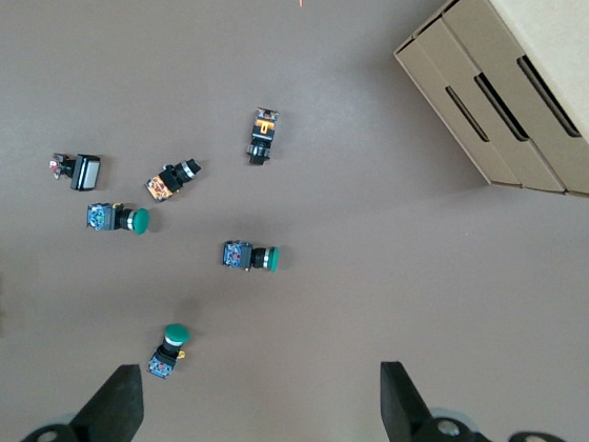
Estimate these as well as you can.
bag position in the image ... not found
